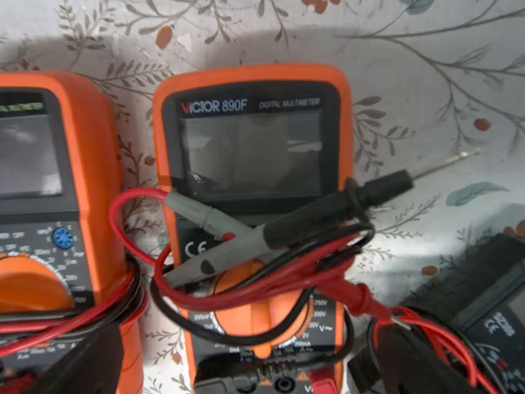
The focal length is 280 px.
Teleop check: in the wrist view, should I jog up or down to line up with the orange multimeter seen at (10, 140), and how far? I need it in cm. Positive means down.
-4.9
how far sideways is the orange multimeter seen at (10, 140) from the tool tip
I need it in cm. Use signs: + is right.
-10.7
How far in front of the end effector tip, along its axis, is the orange multimeter seen at (10, 140)? I need it in cm.
5.3
